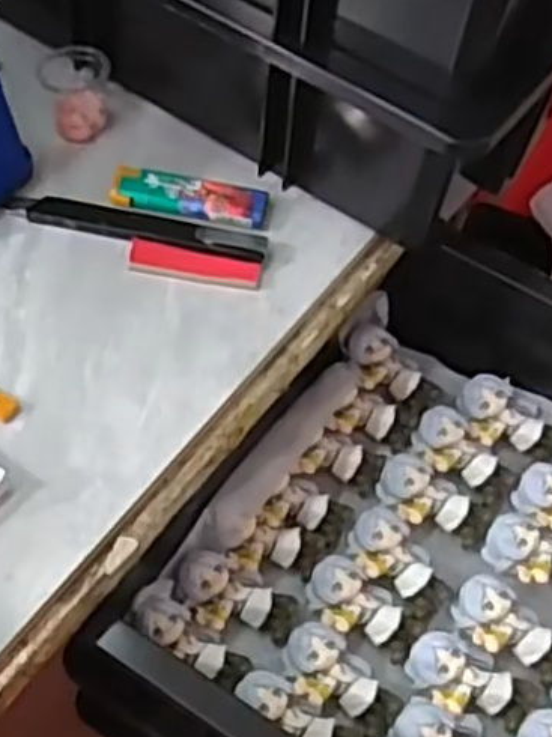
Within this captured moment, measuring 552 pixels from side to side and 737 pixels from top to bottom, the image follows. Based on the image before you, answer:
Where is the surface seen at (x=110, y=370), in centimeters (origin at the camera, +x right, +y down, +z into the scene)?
(-7.5, 0.1, 43.0)

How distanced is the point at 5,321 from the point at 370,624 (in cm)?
23.8

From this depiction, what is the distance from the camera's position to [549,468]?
0.547 meters

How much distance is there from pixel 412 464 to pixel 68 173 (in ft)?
0.799

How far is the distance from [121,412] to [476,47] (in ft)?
0.674

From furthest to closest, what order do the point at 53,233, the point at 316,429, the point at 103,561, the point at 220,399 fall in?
the point at 316,429 → the point at 53,233 → the point at 220,399 → the point at 103,561

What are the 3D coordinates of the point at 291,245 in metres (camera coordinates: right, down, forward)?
(0.007, -0.059, 0.481)

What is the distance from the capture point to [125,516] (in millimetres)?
389

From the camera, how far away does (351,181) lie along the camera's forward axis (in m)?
0.510

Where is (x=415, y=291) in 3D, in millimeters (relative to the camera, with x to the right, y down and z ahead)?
(84, -46, 600)

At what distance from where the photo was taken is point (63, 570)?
369 millimetres

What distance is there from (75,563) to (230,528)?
13.8 cm

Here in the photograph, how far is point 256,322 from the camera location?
1.480 ft

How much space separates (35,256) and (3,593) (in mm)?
175

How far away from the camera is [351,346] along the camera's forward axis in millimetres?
584

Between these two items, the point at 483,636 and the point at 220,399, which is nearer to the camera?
the point at 220,399

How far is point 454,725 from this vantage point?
1.514ft

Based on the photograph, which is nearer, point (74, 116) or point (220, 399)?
point (220, 399)

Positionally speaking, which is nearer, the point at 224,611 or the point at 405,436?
the point at 224,611

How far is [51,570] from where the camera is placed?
0.368 metres

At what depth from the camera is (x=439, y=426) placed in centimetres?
55.6

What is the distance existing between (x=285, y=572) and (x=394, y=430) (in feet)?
0.365

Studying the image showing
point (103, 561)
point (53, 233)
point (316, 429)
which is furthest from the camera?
point (316, 429)
